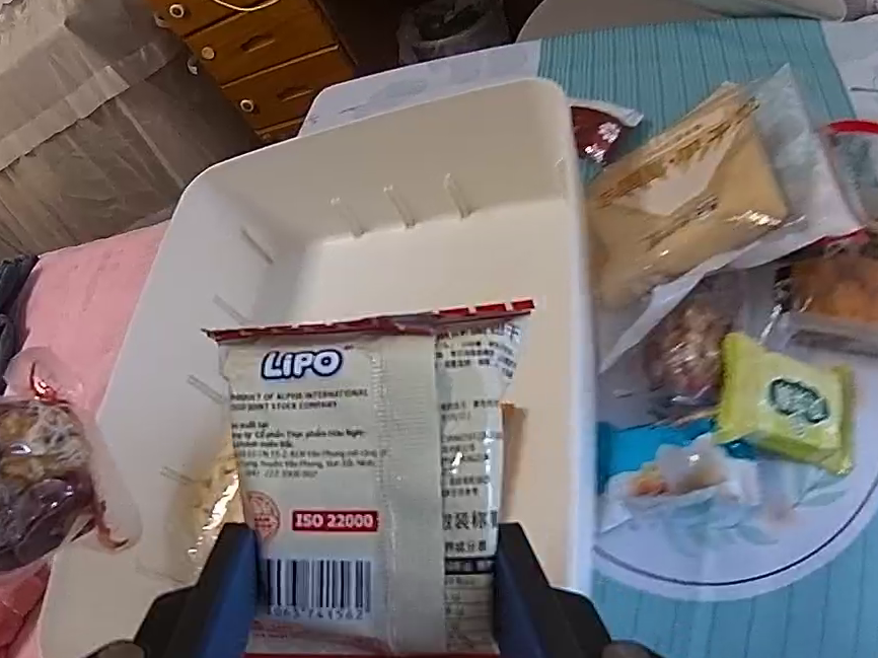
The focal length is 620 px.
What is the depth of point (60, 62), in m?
1.154
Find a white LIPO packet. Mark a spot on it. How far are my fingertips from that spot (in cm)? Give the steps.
Where the fingertips would meet: pixel (376, 548), depth ≈ 12.9 cm
White LIPO packet: pixel (379, 450), depth ≈ 12.0 cm
Ahead = object depth - fingertip depth = 12.0 - 12.9 = -0.9 cm
Right of the fingertips ≈ 0.1 cm
Down from the fingertips ≈ -2.2 cm
Total distance = √(ahead² + right² + down²) = √((-0.9)² + 0.1² + (-2.2)²) = 2.4 cm
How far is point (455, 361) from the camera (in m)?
0.121
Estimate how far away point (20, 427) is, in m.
0.134
